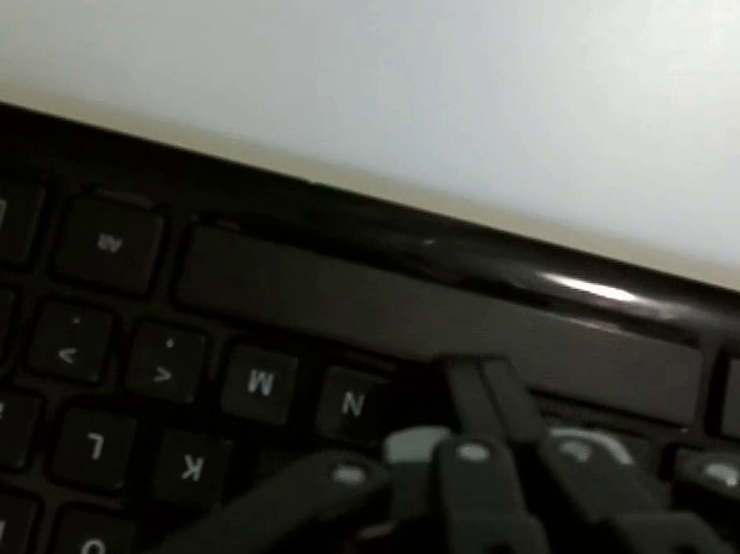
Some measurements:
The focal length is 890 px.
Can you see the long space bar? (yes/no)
Yes.

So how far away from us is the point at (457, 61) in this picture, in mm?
207 mm.

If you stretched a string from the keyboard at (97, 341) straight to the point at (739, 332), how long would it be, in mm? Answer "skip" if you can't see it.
135 mm.

